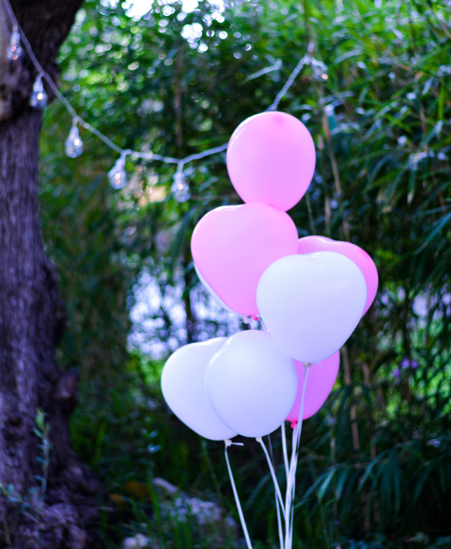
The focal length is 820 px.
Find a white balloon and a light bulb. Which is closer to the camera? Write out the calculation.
White balloon: pixel (312, 303), depth ≈ 181.7 cm
Light bulb: pixel (118, 173), depth ≈ 262.2 cm
Comparison: 181.7 < 262.2
Answer: white balloon
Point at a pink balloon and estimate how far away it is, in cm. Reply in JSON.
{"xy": [241, 250], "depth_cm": 193.9}
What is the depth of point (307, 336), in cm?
184.1
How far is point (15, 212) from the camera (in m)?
2.77
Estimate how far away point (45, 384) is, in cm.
285.8
